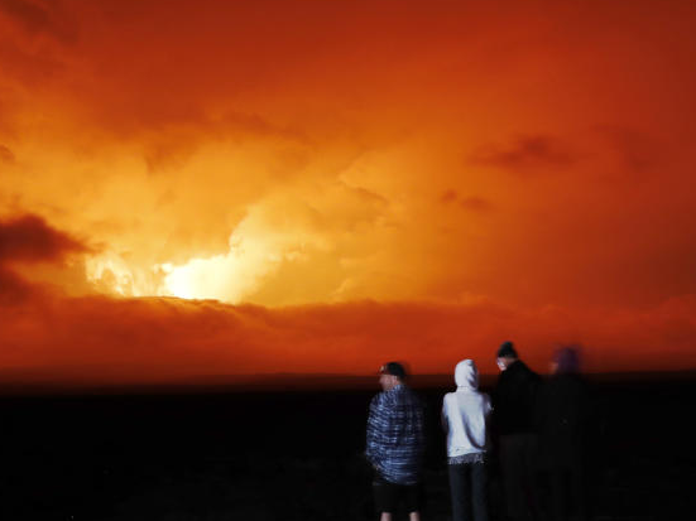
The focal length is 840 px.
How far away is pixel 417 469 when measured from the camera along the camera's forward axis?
1002 cm

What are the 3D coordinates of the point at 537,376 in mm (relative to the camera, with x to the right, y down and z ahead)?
(2398, 1506, 10768)

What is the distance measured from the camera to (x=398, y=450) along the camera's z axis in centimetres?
990

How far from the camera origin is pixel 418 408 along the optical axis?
990 cm

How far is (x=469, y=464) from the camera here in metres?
10.1

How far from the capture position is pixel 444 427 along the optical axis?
34.8ft

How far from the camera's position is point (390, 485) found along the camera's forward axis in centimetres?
998

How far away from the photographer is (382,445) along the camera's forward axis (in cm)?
997

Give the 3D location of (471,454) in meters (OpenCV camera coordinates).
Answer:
(1.47, 2.33, 10.03)

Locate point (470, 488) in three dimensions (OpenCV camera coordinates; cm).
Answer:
(149, 281, 1031)

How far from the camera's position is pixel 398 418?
9899 mm

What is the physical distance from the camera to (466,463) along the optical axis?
33.0ft
